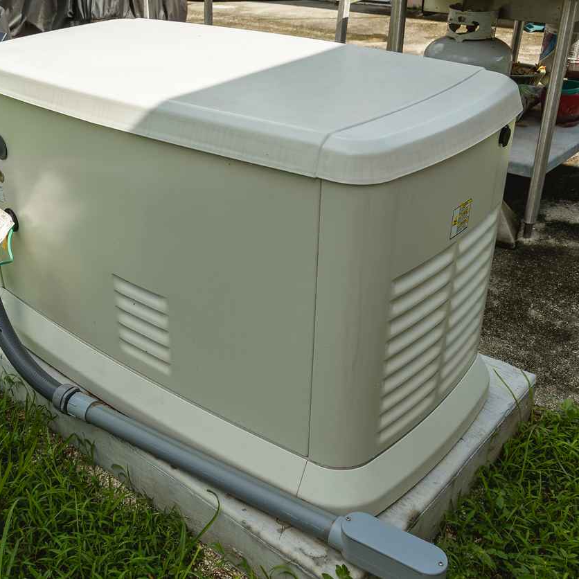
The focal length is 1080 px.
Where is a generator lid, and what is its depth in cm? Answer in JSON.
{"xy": [254, 96], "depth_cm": 234.6}
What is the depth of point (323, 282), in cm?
222.3
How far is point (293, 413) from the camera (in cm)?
240.6
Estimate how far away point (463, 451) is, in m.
2.705
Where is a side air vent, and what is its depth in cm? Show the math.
Position in the image: (434, 330)
Endpoints: (384, 448), (494, 212)
Size in the image = sqrt((494 - 384)**2 + (448 - 212)**2) = 260 px
Actual size ~ 60.2 cm
Distance from the camera = focal length * actual size / size in the image = 1080 * 60.2 / 260 = 250.1 cm
